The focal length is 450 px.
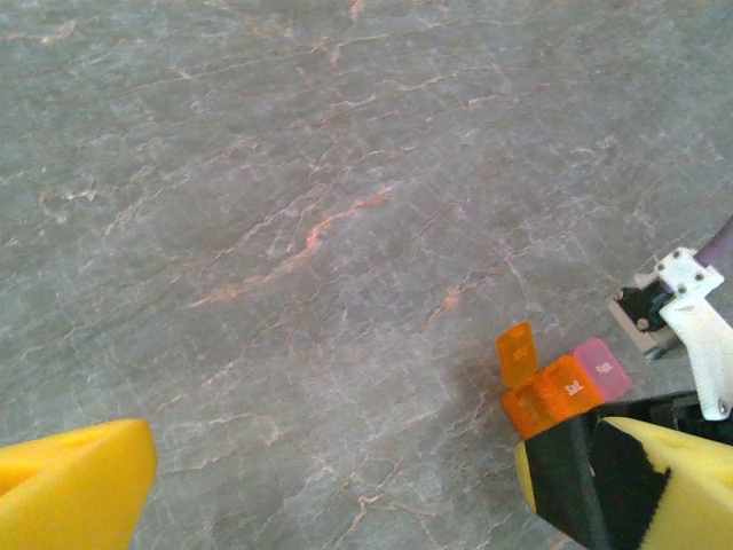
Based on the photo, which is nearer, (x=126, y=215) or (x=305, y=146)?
(x=126, y=215)

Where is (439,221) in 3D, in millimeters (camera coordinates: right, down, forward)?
(64, -44, 366)

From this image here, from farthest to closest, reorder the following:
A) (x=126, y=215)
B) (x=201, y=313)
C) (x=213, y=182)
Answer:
(x=213, y=182), (x=126, y=215), (x=201, y=313)

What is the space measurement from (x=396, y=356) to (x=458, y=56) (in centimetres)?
32.4

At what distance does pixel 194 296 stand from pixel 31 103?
0.695ft

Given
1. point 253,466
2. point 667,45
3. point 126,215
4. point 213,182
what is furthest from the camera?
point 667,45

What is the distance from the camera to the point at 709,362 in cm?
19.9

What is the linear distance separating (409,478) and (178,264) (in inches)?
8.29

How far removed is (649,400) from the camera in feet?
0.671

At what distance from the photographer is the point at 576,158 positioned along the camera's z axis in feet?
1.389

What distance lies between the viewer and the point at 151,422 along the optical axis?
27.0 centimetres

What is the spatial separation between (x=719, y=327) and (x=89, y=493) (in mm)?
253

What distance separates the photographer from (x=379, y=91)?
41.8 centimetres

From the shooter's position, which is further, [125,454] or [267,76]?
[267,76]

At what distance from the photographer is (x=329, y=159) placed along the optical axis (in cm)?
37.4

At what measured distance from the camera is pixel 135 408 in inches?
10.68

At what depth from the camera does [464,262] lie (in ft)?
1.160

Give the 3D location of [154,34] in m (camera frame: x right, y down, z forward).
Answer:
(-0.186, -0.217, 0.402)

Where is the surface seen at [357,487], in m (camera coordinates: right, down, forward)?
(-0.002, 0.129, 0.273)

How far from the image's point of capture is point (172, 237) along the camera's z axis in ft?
1.056

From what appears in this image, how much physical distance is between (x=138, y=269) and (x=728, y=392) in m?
0.337

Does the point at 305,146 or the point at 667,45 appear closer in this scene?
the point at 305,146

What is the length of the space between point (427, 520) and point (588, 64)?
48.4cm
